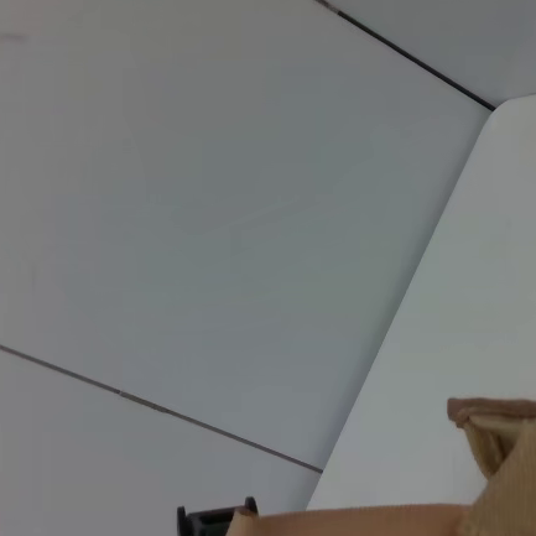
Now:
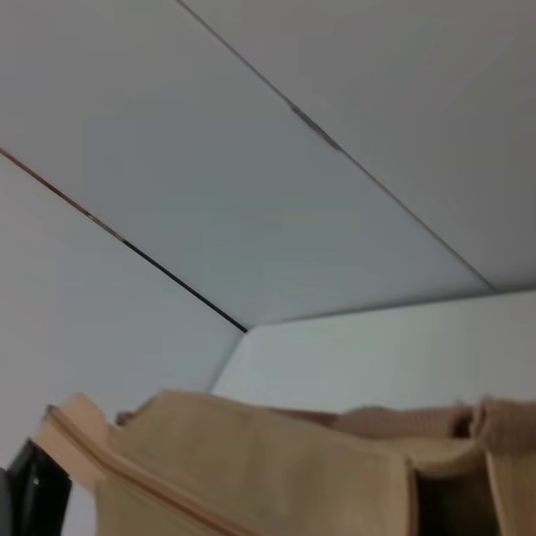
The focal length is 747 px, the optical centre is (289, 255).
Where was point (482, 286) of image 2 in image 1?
out of view
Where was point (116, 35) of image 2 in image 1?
out of view
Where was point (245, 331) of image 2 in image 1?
[492, 109]
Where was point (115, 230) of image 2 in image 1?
[329, 0]
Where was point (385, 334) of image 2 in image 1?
out of view
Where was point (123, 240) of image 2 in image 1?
[338, 12]
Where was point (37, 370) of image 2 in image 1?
[264, 178]
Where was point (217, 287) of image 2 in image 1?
[461, 57]
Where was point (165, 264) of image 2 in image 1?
[392, 35]
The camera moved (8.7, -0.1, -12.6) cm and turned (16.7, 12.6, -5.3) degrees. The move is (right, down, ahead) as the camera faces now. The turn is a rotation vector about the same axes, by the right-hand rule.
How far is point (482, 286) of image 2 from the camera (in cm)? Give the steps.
Same point in image 1: out of view, so can't triangulate
Estimated depth ≈ 58.6 cm
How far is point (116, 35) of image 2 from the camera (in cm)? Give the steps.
Same point in image 1: out of view, so can't triangulate
Estimated depth ≈ 53.4 cm
